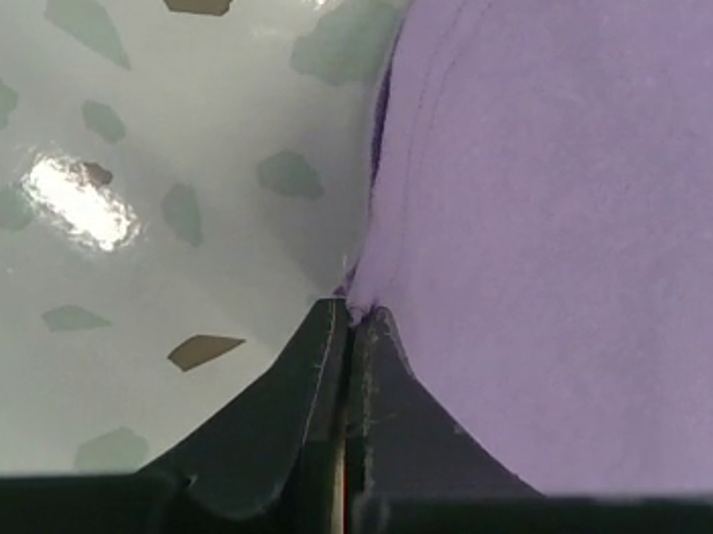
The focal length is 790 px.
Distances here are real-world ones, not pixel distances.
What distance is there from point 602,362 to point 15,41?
0.17 m

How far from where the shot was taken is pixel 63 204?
0.19m

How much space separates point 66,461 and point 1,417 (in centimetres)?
1.9

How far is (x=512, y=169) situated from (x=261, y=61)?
6.8cm

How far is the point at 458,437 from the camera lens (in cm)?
8.7

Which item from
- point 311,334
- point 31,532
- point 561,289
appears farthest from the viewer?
point 561,289

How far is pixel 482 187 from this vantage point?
0.649ft

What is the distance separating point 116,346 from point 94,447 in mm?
27

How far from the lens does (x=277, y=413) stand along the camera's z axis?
9.4cm

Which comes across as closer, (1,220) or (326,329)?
(326,329)

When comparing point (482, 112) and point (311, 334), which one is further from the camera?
point (482, 112)

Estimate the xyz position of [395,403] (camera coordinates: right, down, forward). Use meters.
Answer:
(0.005, 0.016, 0.096)

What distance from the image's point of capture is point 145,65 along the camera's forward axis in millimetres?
187

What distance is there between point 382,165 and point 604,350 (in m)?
0.08

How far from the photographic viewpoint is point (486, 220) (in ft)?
0.66

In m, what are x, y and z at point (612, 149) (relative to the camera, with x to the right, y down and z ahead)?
(0.066, -0.030, 0.200)

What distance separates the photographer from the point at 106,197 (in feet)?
0.63

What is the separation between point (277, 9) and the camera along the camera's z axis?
18.7 centimetres

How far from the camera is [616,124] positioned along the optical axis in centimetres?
19.9

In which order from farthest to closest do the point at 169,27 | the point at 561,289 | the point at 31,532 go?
the point at 561,289 → the point at 169,27 → the point at 31,532

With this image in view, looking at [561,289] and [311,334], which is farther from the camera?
[561,289]

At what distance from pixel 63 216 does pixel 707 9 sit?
170mm

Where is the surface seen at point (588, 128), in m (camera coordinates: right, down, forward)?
(0.059, -0.035, 0.198)
